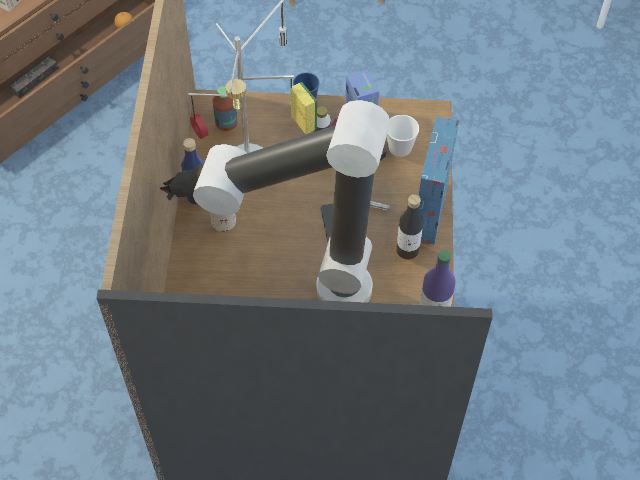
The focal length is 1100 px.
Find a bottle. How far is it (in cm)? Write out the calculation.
Position in the image: (439, 283)
Endpoints: (425, 276), (455, 281)
Apparent span = √((455 - 425)² + (281 - 276)²) = 30 px
True span ≈ 7.3 cm
Depth = focal length · true span / apparent span = 1100 · 7.3 / 30 = 267.7 cm
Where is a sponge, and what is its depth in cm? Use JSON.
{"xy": [303, 108], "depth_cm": 267.9}
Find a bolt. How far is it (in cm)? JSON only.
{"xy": [236, 92], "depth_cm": 252.4}
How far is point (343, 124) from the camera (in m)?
2.247
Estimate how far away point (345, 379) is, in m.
2.389
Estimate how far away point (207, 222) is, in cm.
292.8
